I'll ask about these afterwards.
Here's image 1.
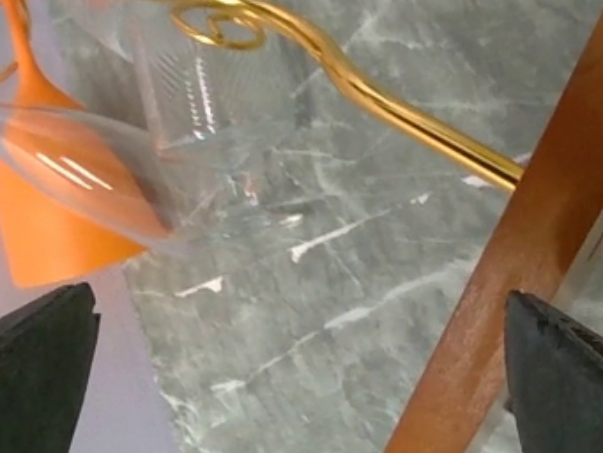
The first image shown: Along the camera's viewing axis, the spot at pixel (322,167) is 0.365 meters out.
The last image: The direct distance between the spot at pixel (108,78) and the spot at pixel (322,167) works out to 0.188 meters.
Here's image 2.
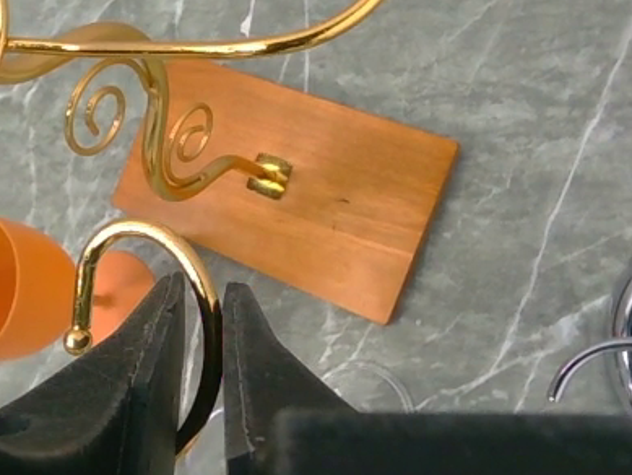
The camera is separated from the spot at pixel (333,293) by 0.453 meters.
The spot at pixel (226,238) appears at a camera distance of 0.472 meters.
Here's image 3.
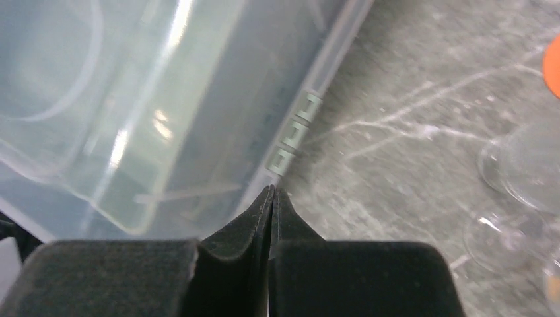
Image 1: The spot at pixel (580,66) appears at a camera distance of 0.146 meters.
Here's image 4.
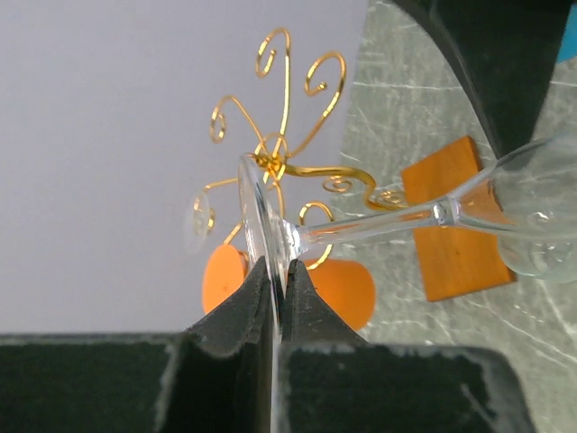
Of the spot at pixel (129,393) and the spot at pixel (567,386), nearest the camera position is the spot at pixel (129,393).
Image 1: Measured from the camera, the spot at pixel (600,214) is 0.152 meters away.
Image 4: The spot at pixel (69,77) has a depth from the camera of 0.530 meters.
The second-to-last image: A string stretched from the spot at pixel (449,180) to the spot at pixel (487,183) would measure 0.033 meters.
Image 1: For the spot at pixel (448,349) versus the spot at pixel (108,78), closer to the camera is the spot at pixel (448,349).
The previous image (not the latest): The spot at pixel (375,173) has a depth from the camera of 0.283 meters.
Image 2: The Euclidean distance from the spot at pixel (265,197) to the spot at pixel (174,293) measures 0.338 meters.
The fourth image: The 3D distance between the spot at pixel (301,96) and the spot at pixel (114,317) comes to 0.498 meters.
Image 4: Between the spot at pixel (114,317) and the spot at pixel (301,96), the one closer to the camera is the spot at pixel (114,317).
